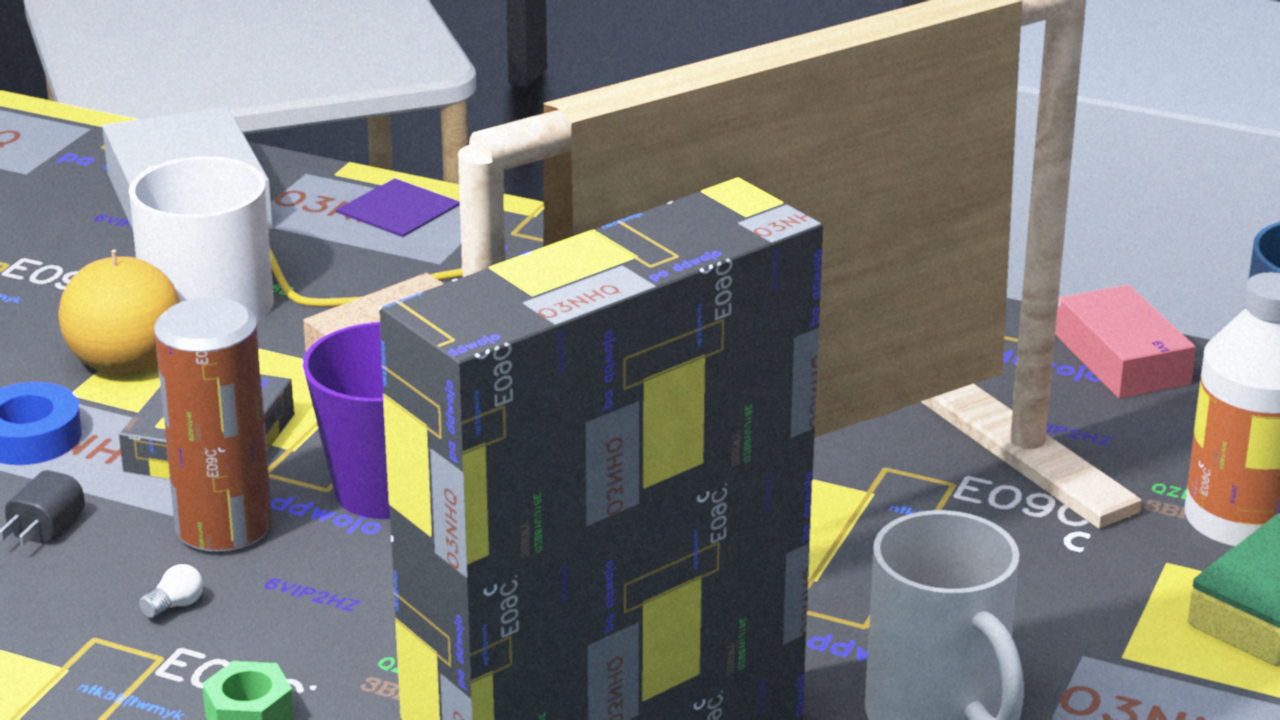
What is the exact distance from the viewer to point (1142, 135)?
270.8cm

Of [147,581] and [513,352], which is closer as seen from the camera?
[513,352]

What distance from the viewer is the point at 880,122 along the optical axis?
1.345m

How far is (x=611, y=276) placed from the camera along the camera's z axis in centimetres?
112.9

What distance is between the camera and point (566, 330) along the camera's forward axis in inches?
43.24

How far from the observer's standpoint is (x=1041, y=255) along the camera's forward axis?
146.6cm

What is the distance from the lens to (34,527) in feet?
4.769

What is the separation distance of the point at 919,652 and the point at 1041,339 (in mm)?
271

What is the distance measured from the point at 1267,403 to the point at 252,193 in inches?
25.40

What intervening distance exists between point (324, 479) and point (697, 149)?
35.5cm

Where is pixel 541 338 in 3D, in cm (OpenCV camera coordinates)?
(-4.0, -0.9, 109.1)

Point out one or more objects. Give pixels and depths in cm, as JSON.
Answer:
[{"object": "mug", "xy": [209, 240], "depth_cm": 162.9}]

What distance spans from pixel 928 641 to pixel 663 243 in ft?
0.843

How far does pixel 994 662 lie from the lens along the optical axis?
4.253 ft

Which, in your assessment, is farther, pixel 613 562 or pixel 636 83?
pixel 636 83

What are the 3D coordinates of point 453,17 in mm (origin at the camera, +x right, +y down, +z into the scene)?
(-290, -532, 4173)

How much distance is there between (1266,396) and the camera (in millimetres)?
1417

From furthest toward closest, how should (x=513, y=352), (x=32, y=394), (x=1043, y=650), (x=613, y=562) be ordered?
(x=32, y=394) > (x=1043, y=650) > (x=613, y=562) > (x=513, y=352)
